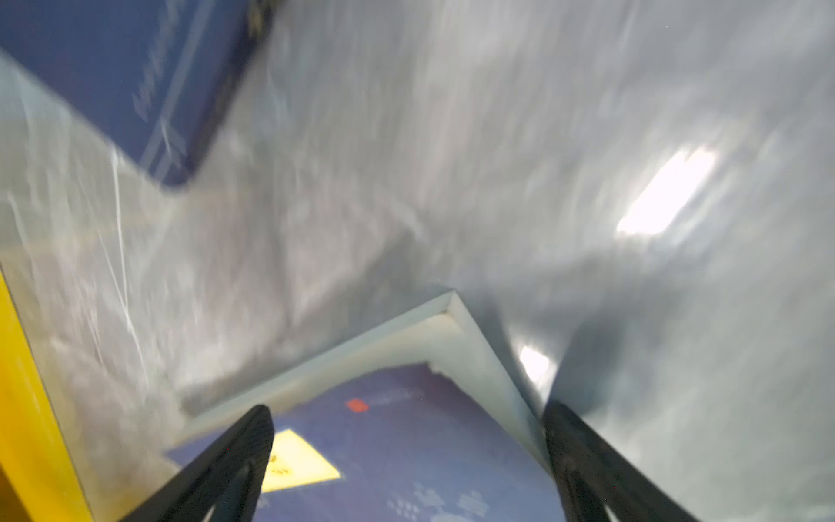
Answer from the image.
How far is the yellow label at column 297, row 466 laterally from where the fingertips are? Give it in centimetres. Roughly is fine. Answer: left: 5
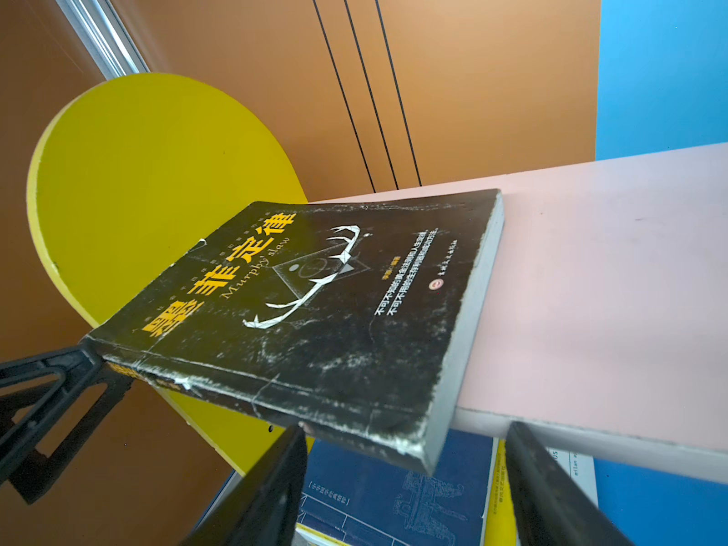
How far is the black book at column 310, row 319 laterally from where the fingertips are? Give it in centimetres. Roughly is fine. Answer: left: 4
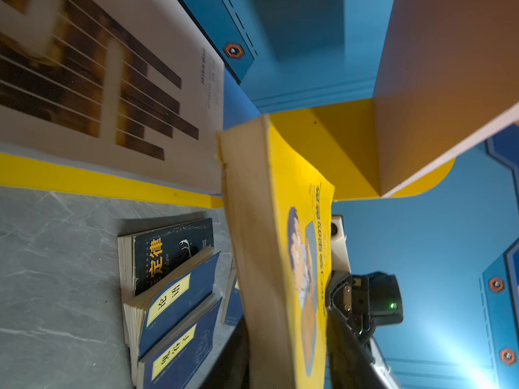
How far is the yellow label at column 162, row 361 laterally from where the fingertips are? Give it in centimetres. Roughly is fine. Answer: left: 20
